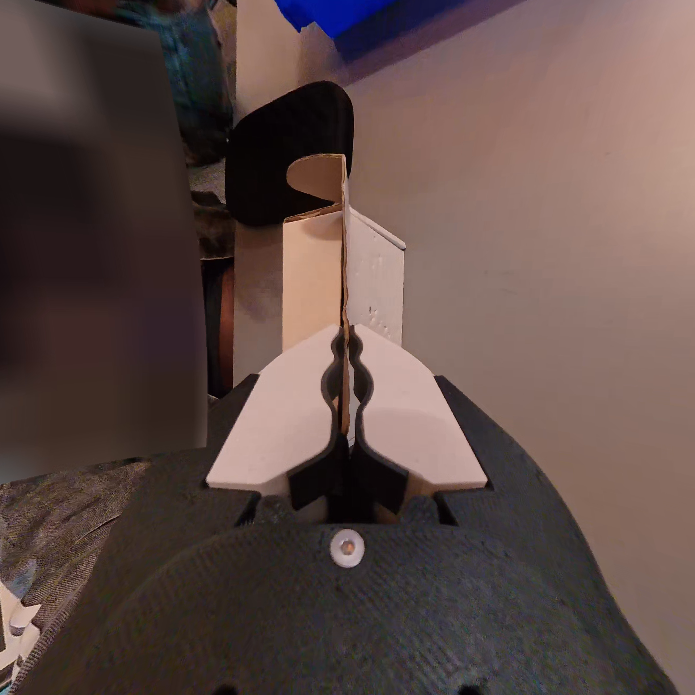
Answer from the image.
**What's the depth to the spot at x=409, y=10? Give it in metres. Roughly is fine.**
0.25

**how far between the spot at x=675, y=677 and the spot at x=419, y=167
Give it in metres. Roughly is fine.**
0.40

**the depth at the spot at x=450, y=19? Give it in metres. Roughly is fine.**
0.24

**How far is the spot at x=341, y=180 from where the picture was taken? Give it in metres. Roughly is fine.**
0.15

**nearer the camera? the spot at x=419, y=167 or the spot at x=552, y=140**
spot at x=552, y=140

